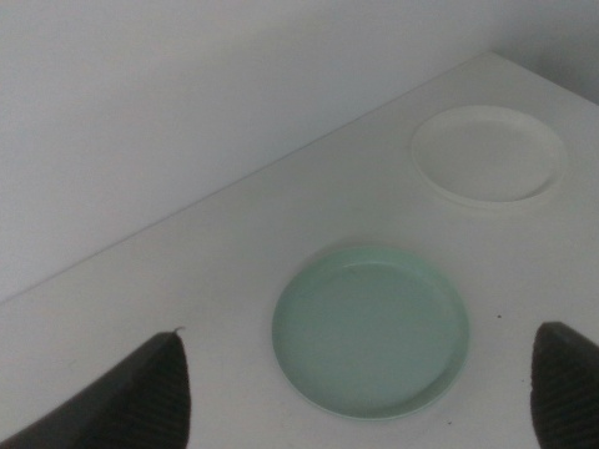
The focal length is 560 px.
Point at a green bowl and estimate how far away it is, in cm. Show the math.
Pixel: (371, 331)
Edge pixels: (272, 332), (468, 332)
Size in the image = 468 - 272 = 196 px
Actual size ~ 18.8 cm
Depth = focal length * actual size / size in the image = 560 * 18.8 / 196 = 53.7 cm
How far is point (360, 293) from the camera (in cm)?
58.1
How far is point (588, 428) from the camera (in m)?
0.095
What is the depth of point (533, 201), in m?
0.650
